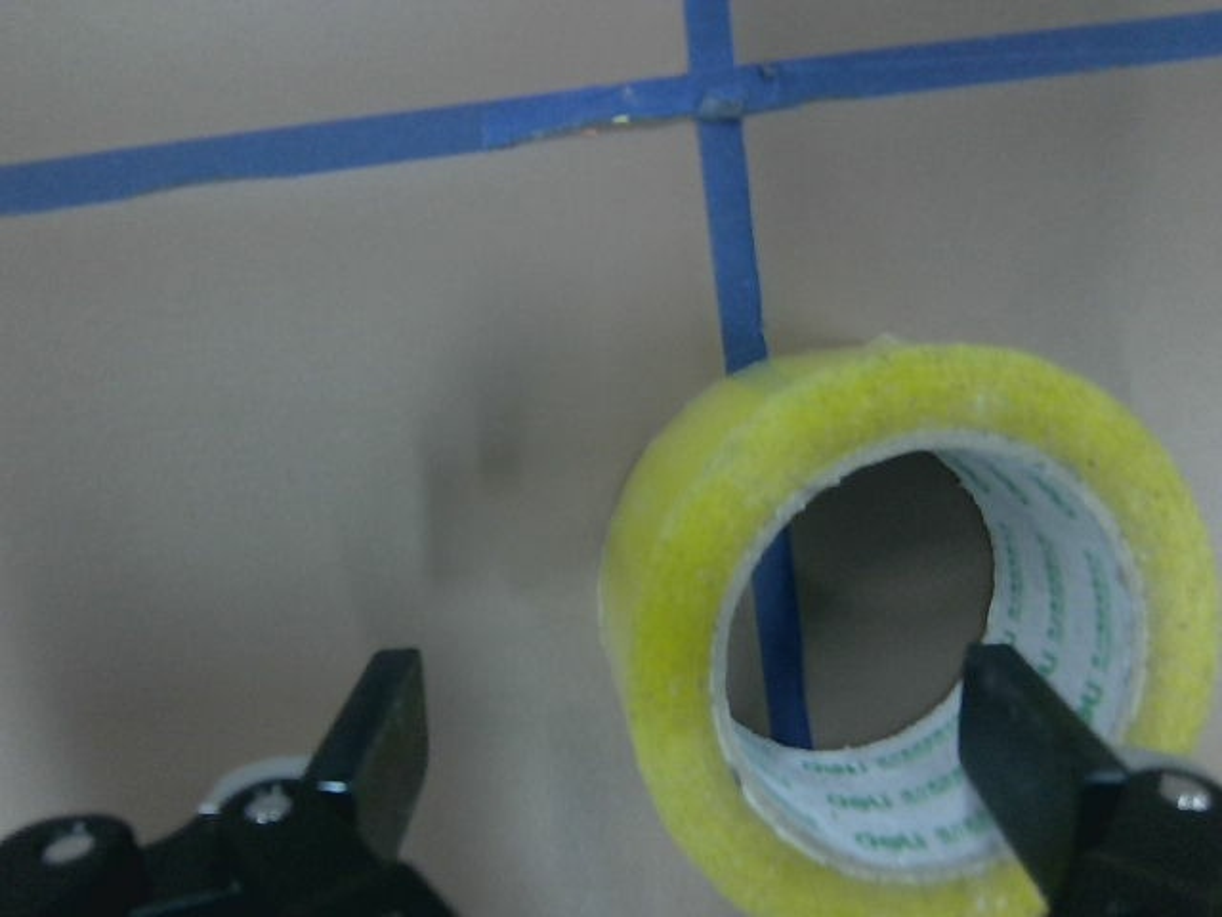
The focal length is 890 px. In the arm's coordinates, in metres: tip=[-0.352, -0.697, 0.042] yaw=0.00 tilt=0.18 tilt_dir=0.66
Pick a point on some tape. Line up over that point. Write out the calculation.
Tape: at (1104, 587)
Where the gripper would land: (691, 672)
Error right in the image ≈ 0.079 m
Error up in the image ≈ 0.011 m
Image right, in the arm's axes = (cos(yaw), sin(yaw)) = (cos(0.00), sin(0.00)) = (1.000, 0.000)
Image up, in the arm's axes = (-sin(yaw), cos(yaw)) = (0.000, 1.000)
Move = error right × image right + error up × image up = 0.079 × (1.000, 0.000) + 0.011 × (0.000, 1.000) = (0.079, 0.011) m
Goal = tip + move = (-0.352, -0.697) + (0.079, 0.011) = (-0.273, -0.686) m
Length of the move = √(0.079² + 0.011²) = 0.080 m
Lined up before moving (within 0.02 m)? 0.080 ≥ 0.02, so no
